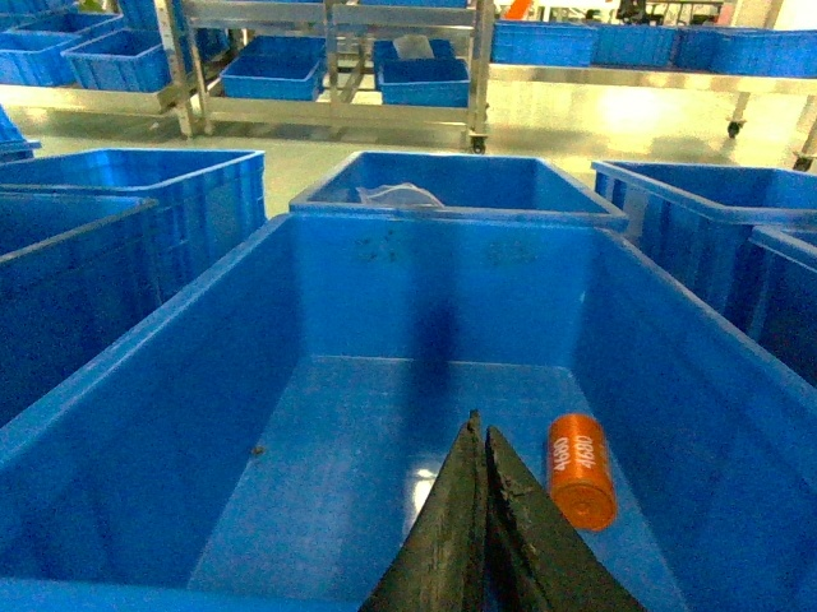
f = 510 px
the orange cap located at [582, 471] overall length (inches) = 3.4
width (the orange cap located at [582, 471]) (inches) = 1.7
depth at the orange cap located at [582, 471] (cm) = 34.7
